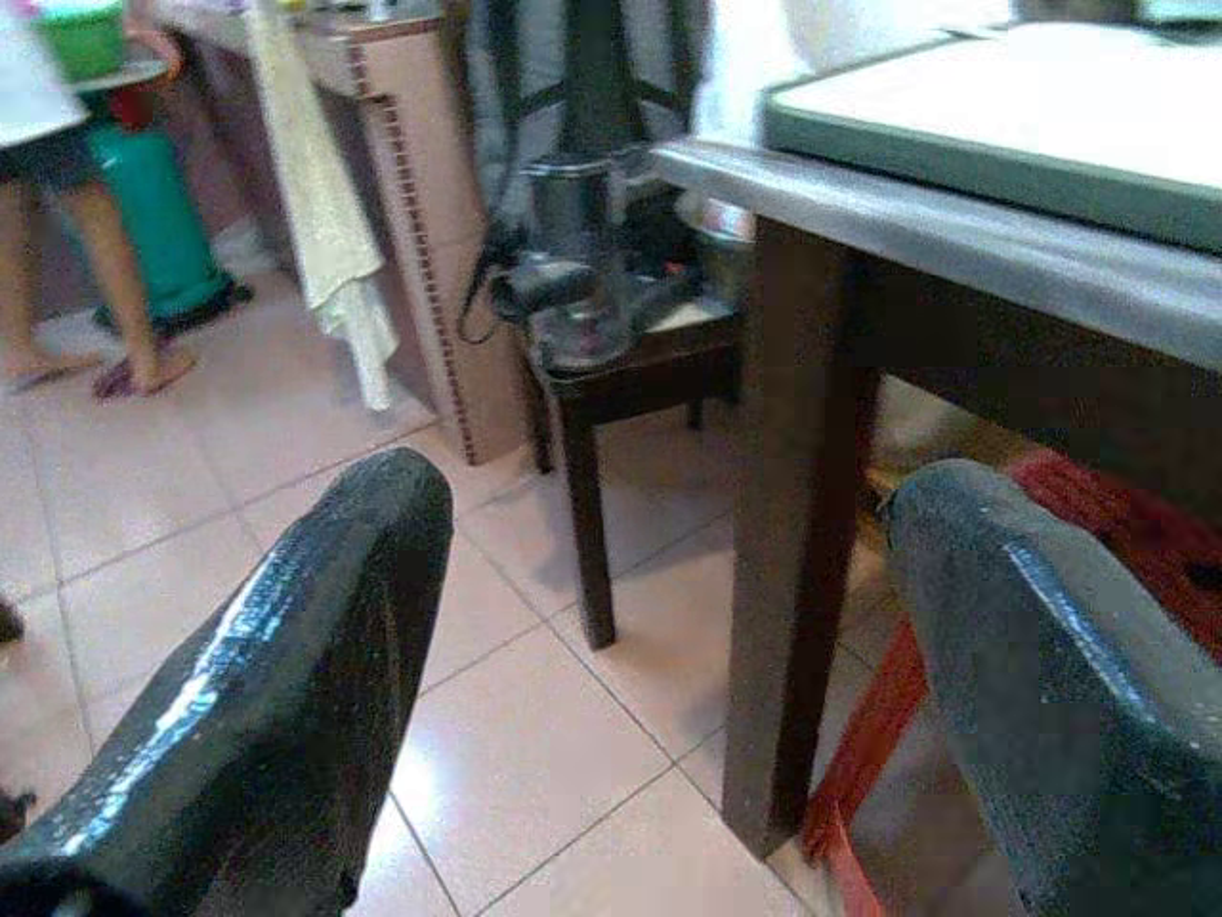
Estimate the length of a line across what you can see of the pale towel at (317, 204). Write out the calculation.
Physical size ≈ 10.9 cm
Opposite edges: (287, 212), (356, 196)
Apparent size = √((356 − 287)² + (212 − 196)²) = 71 px
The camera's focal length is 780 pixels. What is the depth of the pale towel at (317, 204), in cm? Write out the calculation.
Depth = focal length × physical size / apparent size = 780 × 10.9 / 71 = 119.7 cm
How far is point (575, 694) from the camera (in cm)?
96.3
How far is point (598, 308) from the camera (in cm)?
77.2
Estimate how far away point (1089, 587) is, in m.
0.067
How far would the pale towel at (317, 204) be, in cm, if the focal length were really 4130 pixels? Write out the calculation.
Depth = focal length × physical size / apparent size = 4130 × 10.9 / 71 = 634.0 cm
